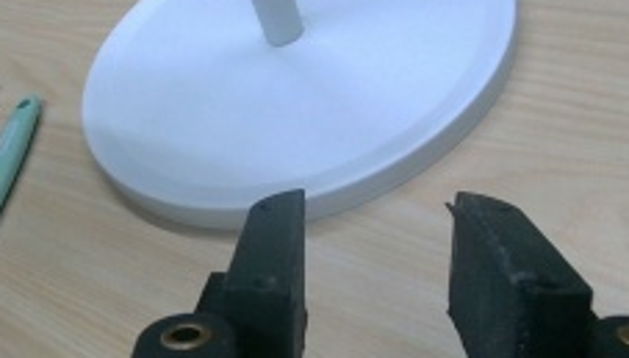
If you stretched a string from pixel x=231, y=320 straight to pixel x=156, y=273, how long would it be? Roughly 16.6 cm
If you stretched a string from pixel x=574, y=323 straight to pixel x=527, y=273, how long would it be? Roughly 0.8 cm
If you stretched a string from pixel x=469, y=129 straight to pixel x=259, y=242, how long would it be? Roughly 16.1 cm
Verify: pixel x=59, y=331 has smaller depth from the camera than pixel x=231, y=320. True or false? False
